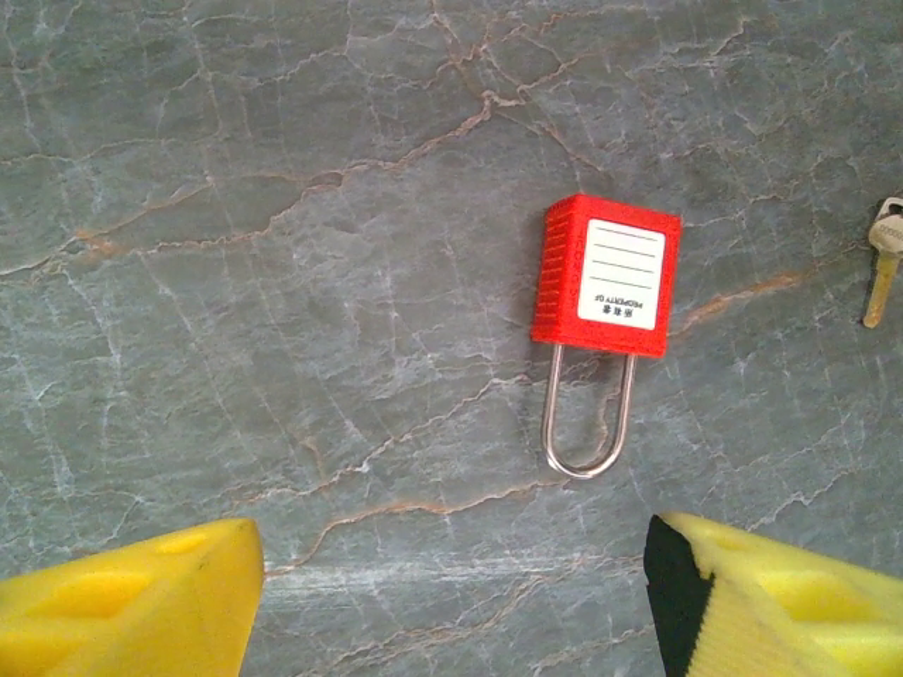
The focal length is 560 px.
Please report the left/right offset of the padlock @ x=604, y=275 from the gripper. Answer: Right 46 mm
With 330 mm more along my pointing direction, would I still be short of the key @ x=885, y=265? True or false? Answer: False
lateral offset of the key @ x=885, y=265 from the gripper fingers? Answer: Right 174 mm
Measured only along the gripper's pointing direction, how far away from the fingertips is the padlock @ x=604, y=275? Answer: 90 mm
